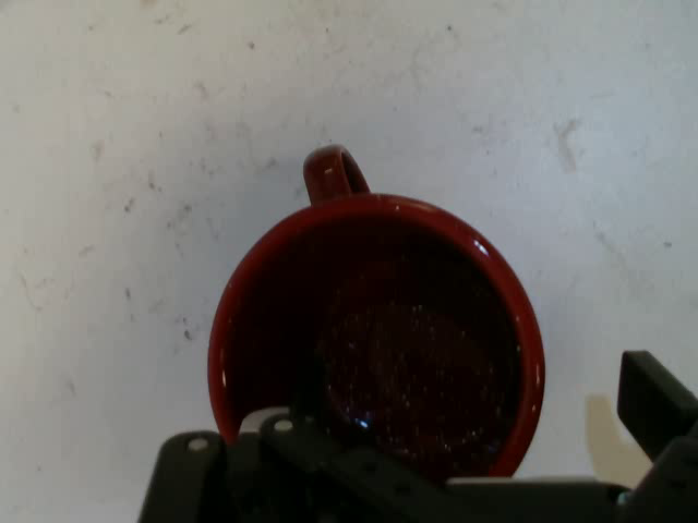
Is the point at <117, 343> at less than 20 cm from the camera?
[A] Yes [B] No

[B] No

